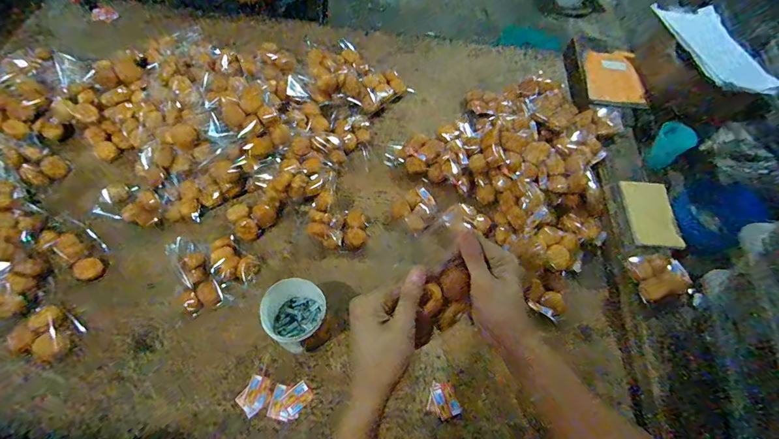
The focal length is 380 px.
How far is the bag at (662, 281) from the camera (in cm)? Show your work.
Edge pixels: (631, 278), (690, 278)
Physical size ≈ 12.2 cm
Size in the image = 690 - 631 = 59 px
Depth = focal length × physical size / size in the image = 380 × 12.2 / 59 = 78.6 cm
